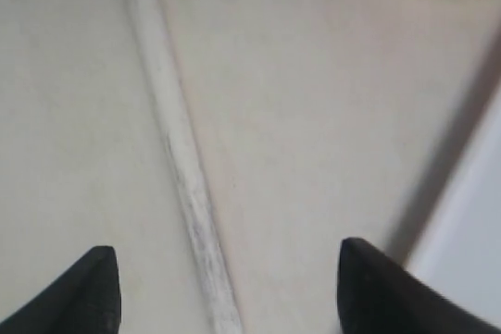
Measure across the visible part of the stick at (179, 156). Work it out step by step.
Actual size ≈ 1.3 cm
Edge pixels: (169, 159), (197, 151)
Size in pixels = √((197 − 169)² + (159 − 151)²) = 29 px
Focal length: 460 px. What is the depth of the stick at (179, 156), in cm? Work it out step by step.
Depth = focal length × actual size / size in pixels = 460 × 1.3 / 29 = 20.6 cm
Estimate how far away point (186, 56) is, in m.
0.213
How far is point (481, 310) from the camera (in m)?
0.228
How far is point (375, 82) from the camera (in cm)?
22.3
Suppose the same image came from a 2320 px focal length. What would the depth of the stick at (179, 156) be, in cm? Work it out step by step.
Depth = focal length × actual size / size in pixels = 2320 × 1.3 / 29 = 104.0 cm
